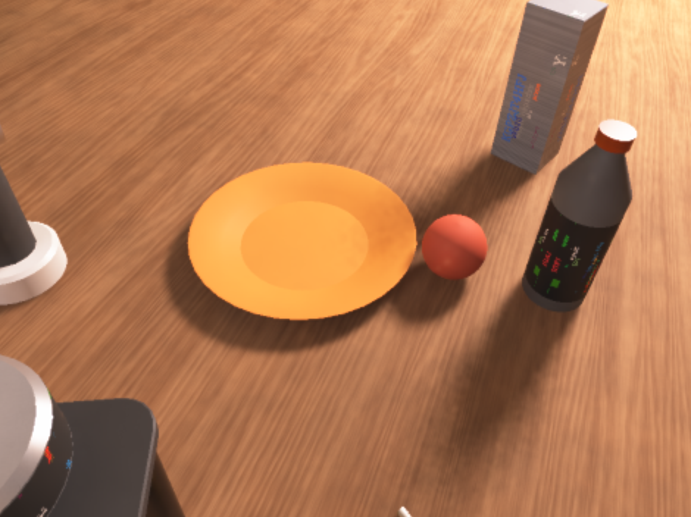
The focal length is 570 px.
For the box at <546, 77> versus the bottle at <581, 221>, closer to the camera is the bottle.
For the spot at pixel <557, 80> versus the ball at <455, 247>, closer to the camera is the ball at <455, 247>.
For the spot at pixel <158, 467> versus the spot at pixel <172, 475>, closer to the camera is the spot at pixel <158, 467>.
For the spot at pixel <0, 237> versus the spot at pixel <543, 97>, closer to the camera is the spot at pixel <0, 237>.
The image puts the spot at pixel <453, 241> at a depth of 55.0 cm.
